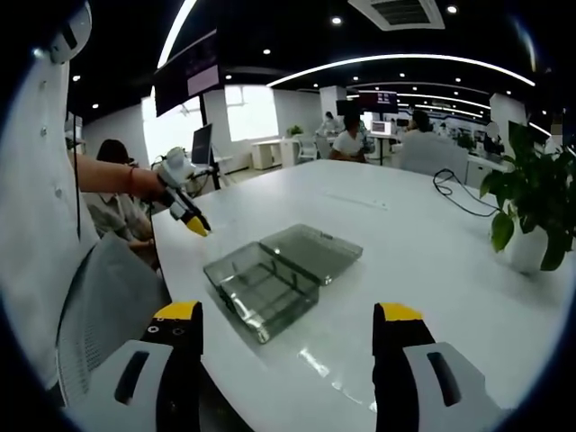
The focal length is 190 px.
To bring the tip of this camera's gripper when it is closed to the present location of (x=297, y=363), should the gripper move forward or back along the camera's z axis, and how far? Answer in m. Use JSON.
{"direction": "forward", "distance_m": 0.053}

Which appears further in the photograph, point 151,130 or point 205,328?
point 151,130

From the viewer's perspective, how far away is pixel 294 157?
3.905 meters

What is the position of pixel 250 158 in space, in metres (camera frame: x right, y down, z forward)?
(-1.096, -1.759, 5.215)

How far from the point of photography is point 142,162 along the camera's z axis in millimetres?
3480

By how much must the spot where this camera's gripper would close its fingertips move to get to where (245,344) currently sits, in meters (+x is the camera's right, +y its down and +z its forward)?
(-0.061, 0.101, 0.081)

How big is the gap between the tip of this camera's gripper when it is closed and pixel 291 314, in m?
0.111

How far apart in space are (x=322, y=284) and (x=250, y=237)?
0.254 m

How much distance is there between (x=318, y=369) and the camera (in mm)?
167

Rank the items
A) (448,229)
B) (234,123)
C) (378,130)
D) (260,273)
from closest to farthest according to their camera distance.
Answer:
(260,273) < (448,229) < (378,130) < (234,123)

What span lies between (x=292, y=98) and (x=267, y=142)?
7.587 feet

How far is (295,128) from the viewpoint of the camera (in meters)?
4.186

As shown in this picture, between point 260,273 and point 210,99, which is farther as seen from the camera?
point 210,99

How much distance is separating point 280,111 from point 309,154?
2.797 metres

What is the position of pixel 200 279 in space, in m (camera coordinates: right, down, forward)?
(-0.172, 0.116, 0.329)

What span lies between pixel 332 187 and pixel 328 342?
61.4 cm

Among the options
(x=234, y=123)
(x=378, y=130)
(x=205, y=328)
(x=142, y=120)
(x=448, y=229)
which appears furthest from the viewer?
(x=234, y=123)

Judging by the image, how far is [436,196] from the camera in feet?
1.860

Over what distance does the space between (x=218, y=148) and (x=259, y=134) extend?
4.408ft

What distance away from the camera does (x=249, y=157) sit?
5191 mm

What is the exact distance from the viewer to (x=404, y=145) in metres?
0.934

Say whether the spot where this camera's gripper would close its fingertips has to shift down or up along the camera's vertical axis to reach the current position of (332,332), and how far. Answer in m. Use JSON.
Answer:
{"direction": "down", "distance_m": 0.085}

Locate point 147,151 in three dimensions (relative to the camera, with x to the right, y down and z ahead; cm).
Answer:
(-344.6, -166.4, 347.5)

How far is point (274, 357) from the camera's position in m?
0.188

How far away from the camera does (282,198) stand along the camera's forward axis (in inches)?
26.76

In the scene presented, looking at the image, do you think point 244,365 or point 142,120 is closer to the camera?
point 244,365

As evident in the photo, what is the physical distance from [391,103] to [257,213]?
8.650 feet
